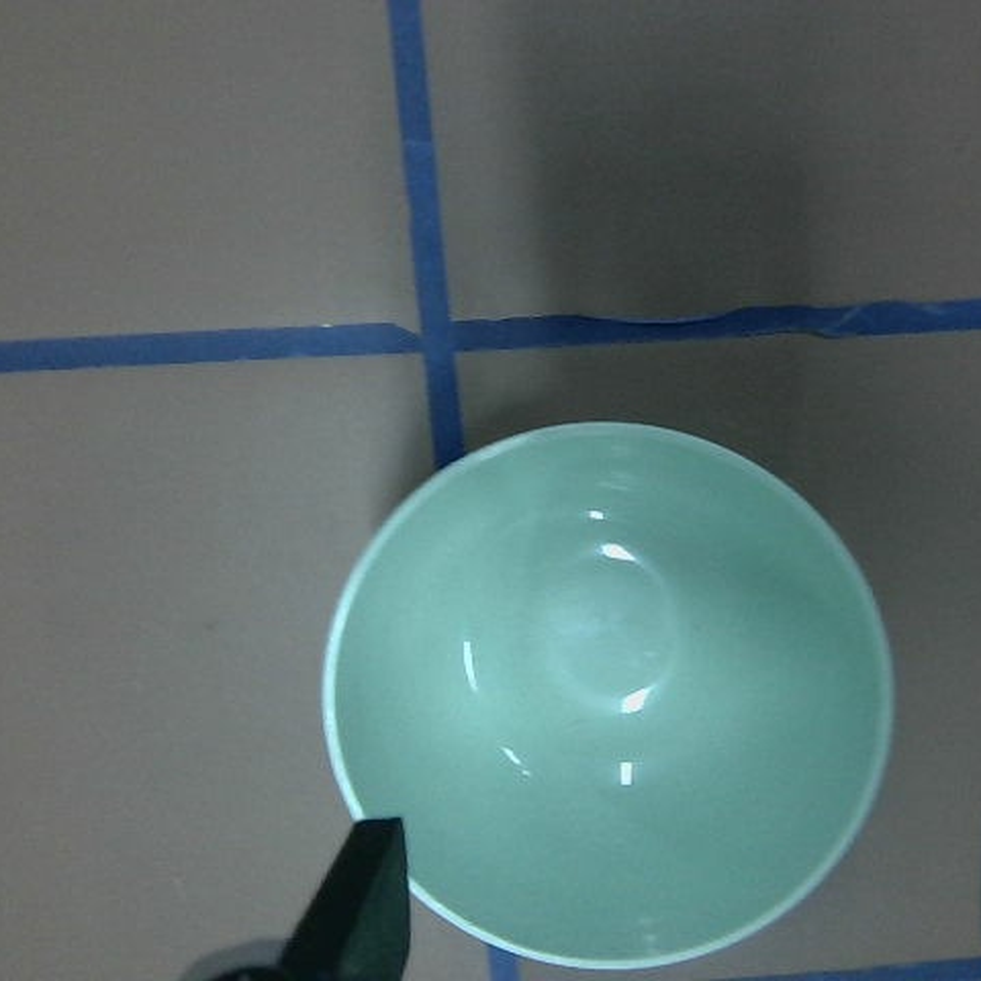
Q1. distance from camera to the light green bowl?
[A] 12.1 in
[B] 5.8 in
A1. A

